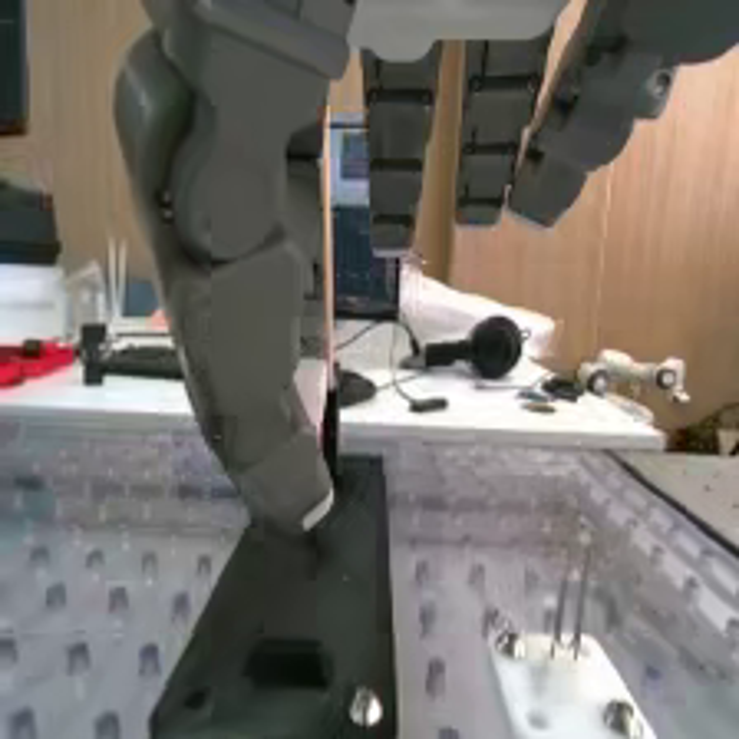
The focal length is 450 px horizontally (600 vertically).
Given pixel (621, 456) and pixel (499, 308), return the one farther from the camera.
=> pixel (499, 308)
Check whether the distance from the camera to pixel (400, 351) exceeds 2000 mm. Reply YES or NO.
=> NO
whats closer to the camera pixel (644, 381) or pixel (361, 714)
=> pixel (361, 714)
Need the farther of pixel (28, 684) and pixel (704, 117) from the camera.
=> pixel (704, 117)
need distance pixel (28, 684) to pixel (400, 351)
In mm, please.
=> ~1029 mm
